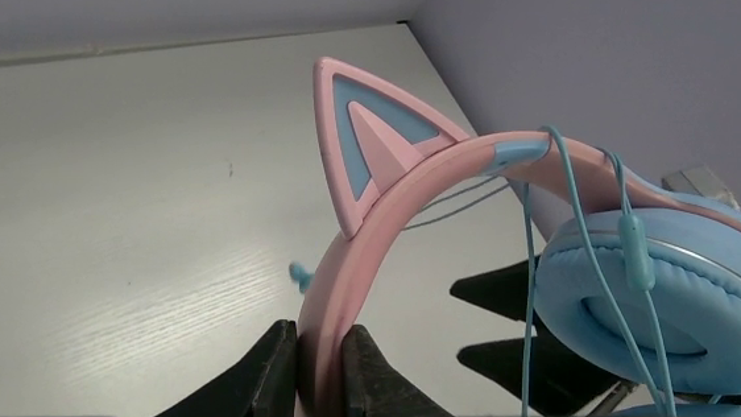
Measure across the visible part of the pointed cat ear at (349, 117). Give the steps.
True size: about 3.7 cm
Edge pixels: (315, 77), (399, 177)
Apparent size = sqrt((399 - 315)^2 + (177 - 77)^2) = 131 px
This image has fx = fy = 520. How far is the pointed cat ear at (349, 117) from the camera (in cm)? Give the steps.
Depth = focal length * true size / apparent size = 520 * 3.7 / 131 = 14.7 cm
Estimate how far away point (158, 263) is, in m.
0.546
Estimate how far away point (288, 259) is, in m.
0.620
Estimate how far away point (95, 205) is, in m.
0.540
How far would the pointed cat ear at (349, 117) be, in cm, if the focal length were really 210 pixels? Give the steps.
Depth = focal length * true size / apparent size = 210 * 3.7 / 131 = 5.9 cm
